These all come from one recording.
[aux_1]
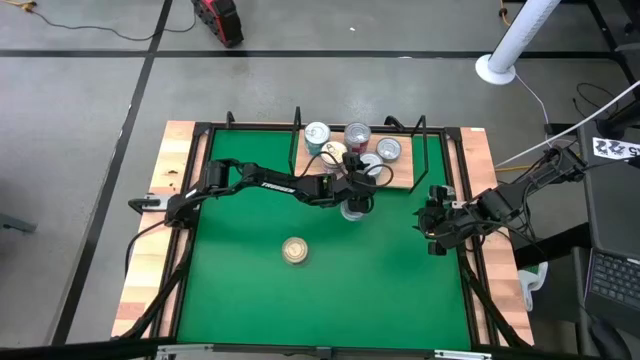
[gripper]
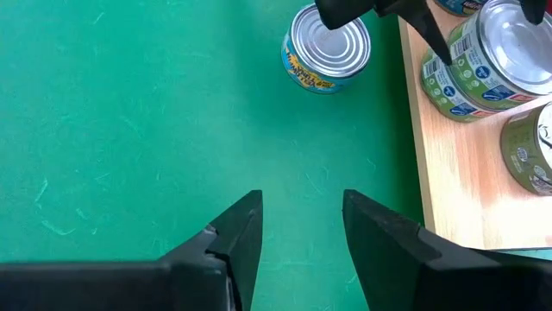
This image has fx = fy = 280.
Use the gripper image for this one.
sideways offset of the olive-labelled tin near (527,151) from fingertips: right by 21 cm
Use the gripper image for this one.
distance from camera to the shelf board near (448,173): 25 cm
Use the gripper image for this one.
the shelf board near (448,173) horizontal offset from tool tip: right by 14 cm
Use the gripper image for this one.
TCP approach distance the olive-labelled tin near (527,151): 13 cm
